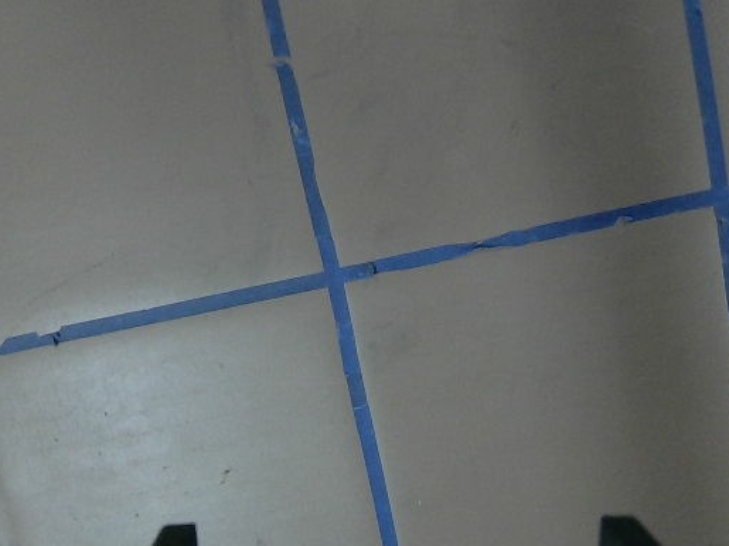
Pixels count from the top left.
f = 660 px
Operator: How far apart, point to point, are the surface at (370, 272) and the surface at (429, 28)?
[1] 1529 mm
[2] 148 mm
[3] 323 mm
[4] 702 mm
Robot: [2]
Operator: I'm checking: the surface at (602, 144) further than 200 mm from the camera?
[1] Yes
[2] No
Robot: [1]
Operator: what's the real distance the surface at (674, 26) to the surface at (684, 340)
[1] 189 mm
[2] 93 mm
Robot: [1]
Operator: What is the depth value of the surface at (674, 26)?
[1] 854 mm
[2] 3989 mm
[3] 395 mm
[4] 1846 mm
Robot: [3]
